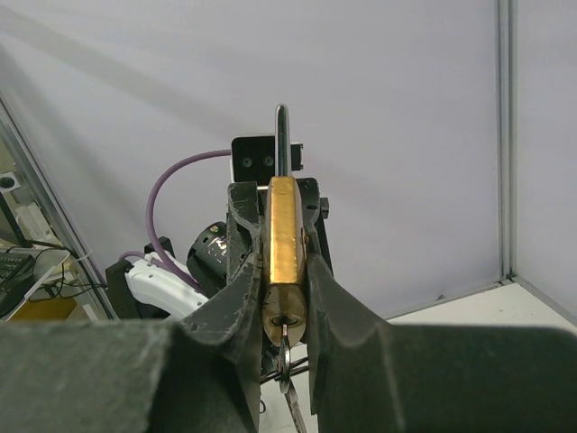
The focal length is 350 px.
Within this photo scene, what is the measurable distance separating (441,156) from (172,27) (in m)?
0.638

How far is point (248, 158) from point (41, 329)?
0.266m

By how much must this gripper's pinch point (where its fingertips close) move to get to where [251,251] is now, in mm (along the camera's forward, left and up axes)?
(79, 24, -3)

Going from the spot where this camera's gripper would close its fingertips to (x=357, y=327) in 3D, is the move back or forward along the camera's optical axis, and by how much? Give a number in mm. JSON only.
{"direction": "back", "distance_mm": 75}

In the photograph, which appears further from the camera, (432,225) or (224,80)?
(432,225)

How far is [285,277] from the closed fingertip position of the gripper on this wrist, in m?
0.042

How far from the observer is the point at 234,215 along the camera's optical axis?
0.236 meters

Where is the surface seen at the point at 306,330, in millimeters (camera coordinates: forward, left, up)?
(128, -6, -41)

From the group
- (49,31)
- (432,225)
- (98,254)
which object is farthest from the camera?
(432,225)

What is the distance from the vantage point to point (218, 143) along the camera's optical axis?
75.6 cm

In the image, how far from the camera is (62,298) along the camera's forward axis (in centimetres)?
82.9

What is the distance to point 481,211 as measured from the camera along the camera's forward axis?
0.886 m

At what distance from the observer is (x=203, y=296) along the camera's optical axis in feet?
1.344

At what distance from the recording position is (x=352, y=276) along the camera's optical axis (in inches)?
36.19

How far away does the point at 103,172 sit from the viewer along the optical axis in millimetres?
754

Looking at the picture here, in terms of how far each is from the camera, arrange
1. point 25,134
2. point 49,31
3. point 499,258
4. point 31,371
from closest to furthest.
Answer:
1. point 31,371
2. point 49,31
3. point 25,134
4. point 499,258

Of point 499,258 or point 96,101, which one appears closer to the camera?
point 96,101

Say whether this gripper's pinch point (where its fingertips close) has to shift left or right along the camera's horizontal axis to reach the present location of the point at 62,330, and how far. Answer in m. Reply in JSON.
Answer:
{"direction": "left", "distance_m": 0.021}

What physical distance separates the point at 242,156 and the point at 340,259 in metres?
0.646

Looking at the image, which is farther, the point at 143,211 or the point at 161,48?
the point at 143,211

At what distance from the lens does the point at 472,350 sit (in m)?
0.033

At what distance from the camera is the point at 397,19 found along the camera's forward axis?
697 mm

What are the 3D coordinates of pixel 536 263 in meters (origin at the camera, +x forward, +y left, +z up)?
(0.851, -0.606, -0.110)

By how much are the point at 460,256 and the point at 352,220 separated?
32.8 cm

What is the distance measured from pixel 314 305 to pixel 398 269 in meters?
0.884

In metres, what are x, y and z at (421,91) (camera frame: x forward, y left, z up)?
(0.756, -0.285, 0.276)

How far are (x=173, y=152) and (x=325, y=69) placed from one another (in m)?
0.364
